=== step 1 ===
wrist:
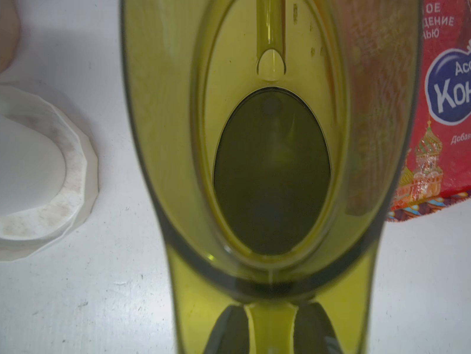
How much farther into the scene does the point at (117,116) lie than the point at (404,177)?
40mm.

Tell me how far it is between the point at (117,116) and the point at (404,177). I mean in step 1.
291mm.

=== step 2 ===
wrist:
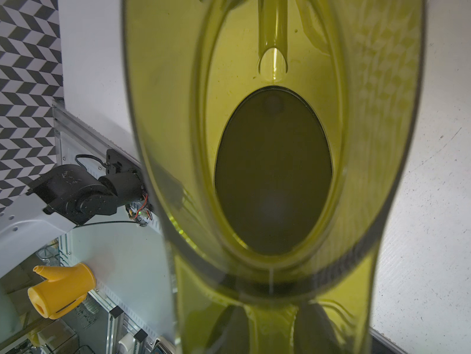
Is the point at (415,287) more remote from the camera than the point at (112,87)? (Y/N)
N.

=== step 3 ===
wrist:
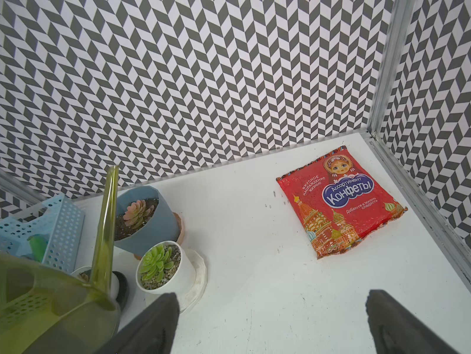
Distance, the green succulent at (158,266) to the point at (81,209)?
465mm.

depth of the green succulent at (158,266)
389mm.

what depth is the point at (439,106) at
381mm.

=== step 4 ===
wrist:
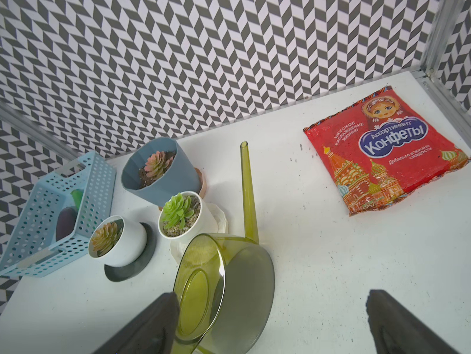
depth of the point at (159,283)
427mm.

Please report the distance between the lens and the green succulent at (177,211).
377mm.

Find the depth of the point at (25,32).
523mm.

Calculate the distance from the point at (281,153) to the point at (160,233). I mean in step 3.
408mm.

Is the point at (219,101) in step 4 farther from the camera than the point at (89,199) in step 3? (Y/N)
N.

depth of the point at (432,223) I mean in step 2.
215mm.

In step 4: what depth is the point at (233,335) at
256mm.

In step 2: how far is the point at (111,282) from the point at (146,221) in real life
323mm.

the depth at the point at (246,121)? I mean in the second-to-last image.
608mm.

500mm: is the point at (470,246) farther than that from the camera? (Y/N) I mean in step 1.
N.

